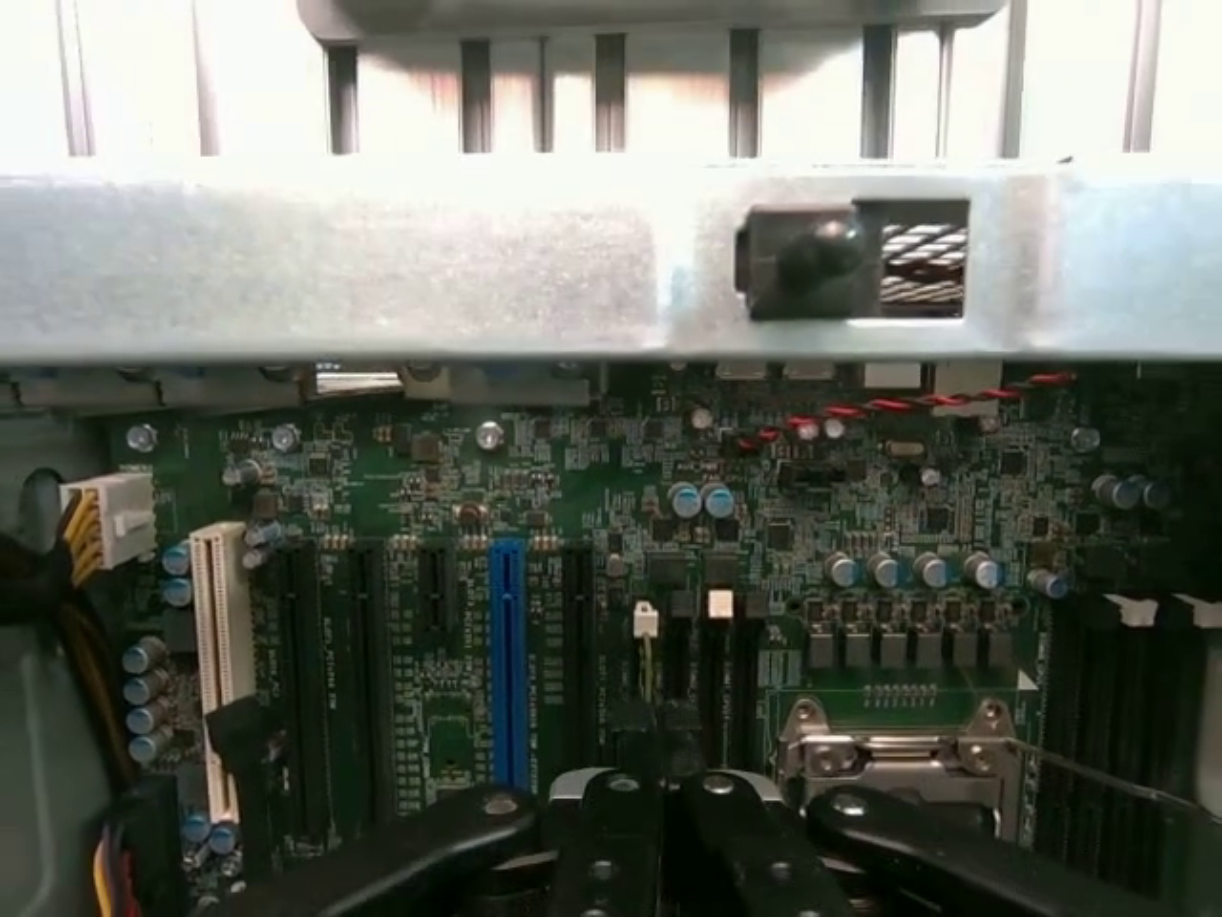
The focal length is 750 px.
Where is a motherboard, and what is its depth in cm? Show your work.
Location: (833, 558)
Edge pixels: (132, 639), (1130, 614)
Size in pixels = √((1130 - 132)² + (639 - 614)²) = 998 px
Physical size ≈ 28.6 cm
Depth = focal length × physical size / size in pixels = 750 × 28.6 / 998 = 21.5 cm
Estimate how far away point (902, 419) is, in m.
0.214
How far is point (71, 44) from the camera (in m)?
0.215
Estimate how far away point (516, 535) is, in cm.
21.9
